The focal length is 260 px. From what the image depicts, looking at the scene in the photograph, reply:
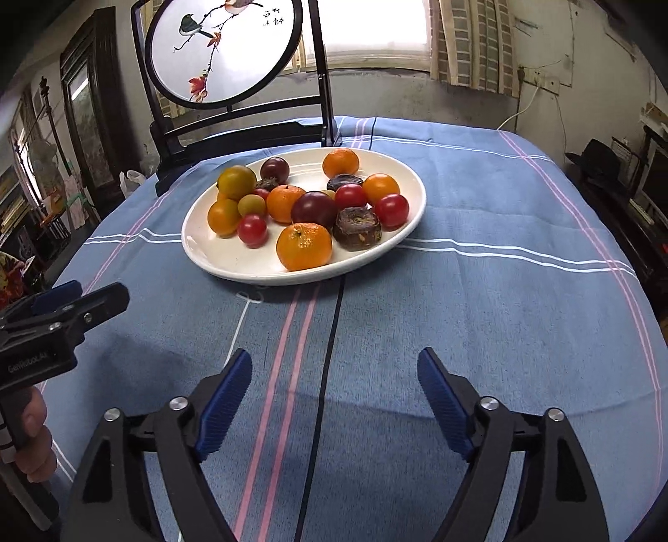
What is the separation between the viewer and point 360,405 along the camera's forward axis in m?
0.14

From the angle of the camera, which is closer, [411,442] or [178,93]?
[411,442]

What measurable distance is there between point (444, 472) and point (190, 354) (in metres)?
0.19

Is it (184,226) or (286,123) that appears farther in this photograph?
(286,123)

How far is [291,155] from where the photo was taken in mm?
335

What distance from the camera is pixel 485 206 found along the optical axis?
26.2 cm

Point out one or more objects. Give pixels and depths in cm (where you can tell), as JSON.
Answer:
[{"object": "black-framed round painted screen", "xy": [230, 66]}, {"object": "white oval plate", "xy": [217, 263]}, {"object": "yellow-green tomato", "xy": [236, 181], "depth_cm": 23.4}]

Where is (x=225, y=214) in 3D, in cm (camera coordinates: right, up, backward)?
(-11.1, 7.0, -23.5)

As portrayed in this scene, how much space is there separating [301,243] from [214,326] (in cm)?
9.5

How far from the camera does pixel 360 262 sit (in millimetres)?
173

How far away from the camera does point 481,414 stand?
64mm

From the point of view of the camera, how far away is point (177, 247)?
10.47 inches

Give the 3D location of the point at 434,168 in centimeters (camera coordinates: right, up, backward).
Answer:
(14.8, 17.2, -33.6)

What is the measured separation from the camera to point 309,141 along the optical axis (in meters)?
0.38

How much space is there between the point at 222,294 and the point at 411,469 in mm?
193

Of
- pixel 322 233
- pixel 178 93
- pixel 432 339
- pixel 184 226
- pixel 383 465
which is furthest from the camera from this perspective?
pixel 178 93

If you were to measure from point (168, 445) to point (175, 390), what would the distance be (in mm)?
134

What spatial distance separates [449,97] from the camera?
758 millimetres
